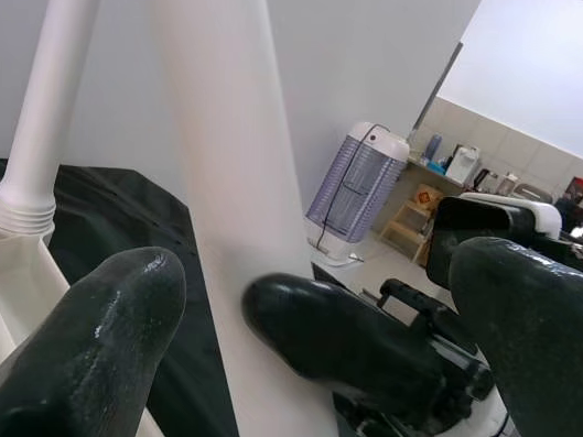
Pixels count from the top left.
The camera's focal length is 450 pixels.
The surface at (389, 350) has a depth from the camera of 145 mm.
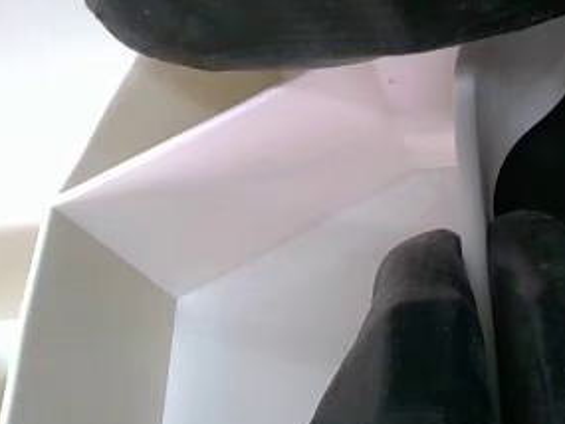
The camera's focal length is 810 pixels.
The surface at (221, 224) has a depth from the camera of 137 mm.
